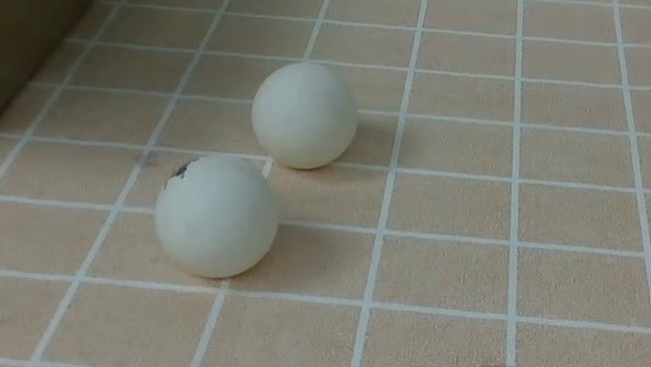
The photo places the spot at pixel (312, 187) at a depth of 42 cm.
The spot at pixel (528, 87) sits 48 cm from the camera.
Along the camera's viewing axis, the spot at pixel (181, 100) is 47 cm out.
